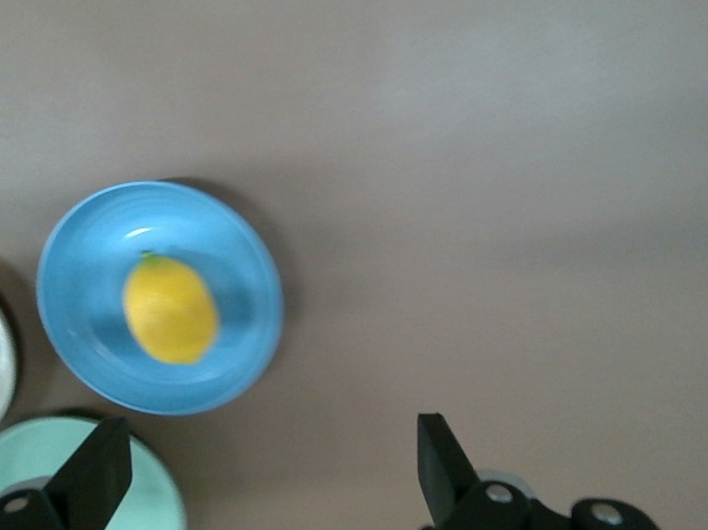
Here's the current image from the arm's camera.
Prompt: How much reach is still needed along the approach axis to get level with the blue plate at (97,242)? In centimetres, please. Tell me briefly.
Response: About 24.4 centimetres, forward only.

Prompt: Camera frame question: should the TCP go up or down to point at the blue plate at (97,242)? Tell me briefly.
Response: Up from the camera's view.

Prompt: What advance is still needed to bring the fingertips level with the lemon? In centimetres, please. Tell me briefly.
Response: Roughly 18.8 centimetres.

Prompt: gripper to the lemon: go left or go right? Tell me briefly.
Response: Hmm, left.

